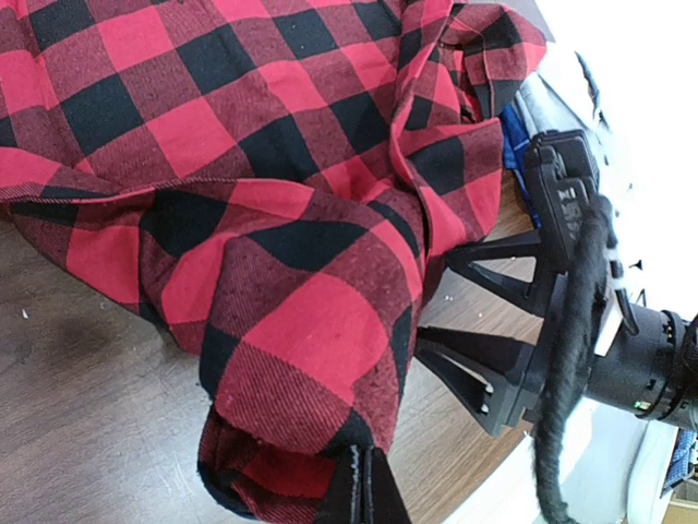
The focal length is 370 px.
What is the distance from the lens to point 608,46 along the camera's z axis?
0.454 metres

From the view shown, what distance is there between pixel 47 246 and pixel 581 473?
0.626 metres

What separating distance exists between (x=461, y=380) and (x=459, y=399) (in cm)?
1.0

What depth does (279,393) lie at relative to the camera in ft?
0.323

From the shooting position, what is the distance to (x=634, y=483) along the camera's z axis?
52.6cm

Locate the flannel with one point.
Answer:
(274, 218)

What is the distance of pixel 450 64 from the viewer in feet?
0.976

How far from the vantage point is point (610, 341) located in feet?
0.468

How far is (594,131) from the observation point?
339 mm

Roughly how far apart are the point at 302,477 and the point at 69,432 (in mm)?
142

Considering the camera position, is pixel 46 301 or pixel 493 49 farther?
pixel 493 49

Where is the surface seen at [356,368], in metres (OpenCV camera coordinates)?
(-0.001, 0.029, 0.110)

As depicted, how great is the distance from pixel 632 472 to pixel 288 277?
2.746 ft

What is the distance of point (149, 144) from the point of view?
172 mm

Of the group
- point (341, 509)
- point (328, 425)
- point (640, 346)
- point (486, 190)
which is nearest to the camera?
point (341, 509)

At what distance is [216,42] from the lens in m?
0.190

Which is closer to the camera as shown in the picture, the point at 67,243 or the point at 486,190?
the point at 67,243

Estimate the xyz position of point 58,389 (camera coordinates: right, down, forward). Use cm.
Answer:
(-15.4, 5.9, 13.9)
